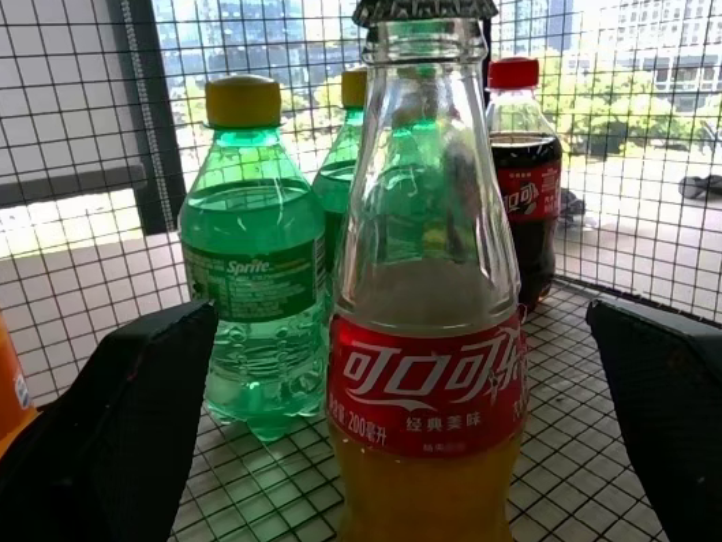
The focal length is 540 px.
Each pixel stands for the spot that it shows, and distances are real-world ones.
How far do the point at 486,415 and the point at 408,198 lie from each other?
0.057m

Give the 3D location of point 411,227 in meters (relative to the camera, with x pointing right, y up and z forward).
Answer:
(0.012, 0.010, 0.128)

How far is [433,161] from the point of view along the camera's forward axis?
0.417 feet

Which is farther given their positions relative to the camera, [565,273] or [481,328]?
[565,273]

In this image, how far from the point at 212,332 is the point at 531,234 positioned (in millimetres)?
266

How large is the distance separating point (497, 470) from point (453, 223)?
0.068 m

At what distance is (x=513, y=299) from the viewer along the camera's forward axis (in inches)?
5.44

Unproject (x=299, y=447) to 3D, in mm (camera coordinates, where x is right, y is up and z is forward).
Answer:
(-28, -80, 244)

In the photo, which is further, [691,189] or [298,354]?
[691,189]

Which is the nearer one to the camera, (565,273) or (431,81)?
(431,81)

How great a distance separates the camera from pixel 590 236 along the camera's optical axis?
1.581 ft

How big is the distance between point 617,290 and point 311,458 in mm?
248

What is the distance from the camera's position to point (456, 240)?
0.424ft

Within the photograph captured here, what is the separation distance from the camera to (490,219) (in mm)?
132

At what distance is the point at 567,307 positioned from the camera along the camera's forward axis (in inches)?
14.14

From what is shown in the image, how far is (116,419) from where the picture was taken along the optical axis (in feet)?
0.205

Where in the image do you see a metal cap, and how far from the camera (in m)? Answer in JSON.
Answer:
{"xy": [425, 6], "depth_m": 0.115}

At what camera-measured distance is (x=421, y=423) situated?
5.15 inches
